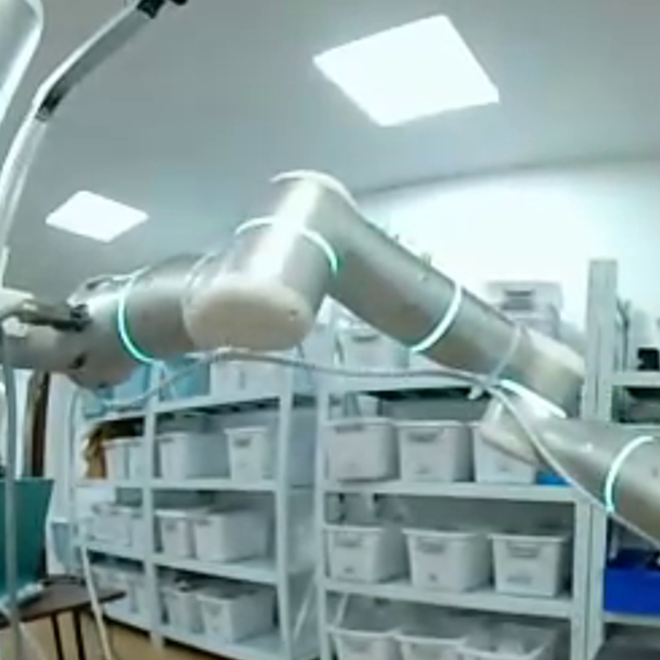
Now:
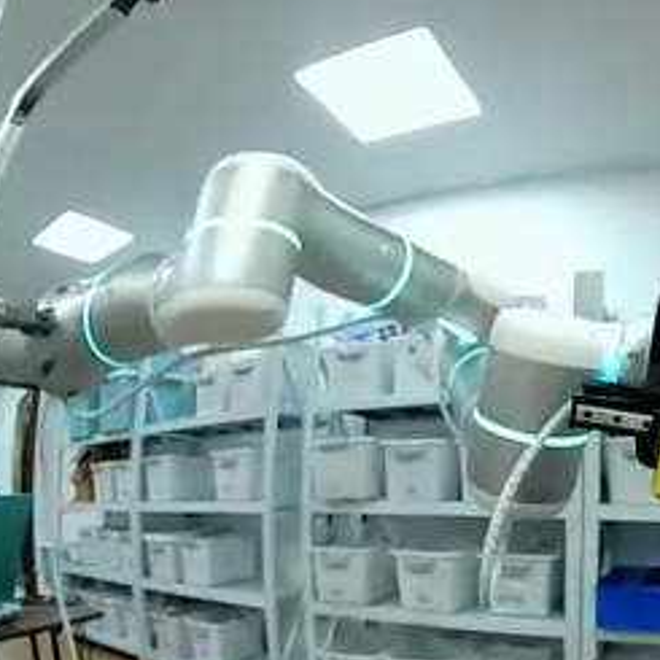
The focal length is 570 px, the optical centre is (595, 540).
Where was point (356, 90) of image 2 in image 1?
[374, 74]
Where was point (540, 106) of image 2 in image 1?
[557, 94]
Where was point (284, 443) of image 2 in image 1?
[298, 422]
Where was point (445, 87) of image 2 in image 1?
[464, 74]
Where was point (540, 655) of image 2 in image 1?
[547, 635]
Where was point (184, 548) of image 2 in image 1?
[196, 524]
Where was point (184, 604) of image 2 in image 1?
[196, 580]
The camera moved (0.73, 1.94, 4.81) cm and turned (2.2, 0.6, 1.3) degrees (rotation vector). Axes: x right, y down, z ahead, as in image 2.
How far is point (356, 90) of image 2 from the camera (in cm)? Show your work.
In image 1: (374, 74)
Lens distortion: too large to triangulate
Estimated depth ≈ 156.9 cm
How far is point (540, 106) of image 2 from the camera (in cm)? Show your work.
In image 1: (557, 94)
Lens distortion: too large to triangulate
Estimated depth ≈ 188.9 cm
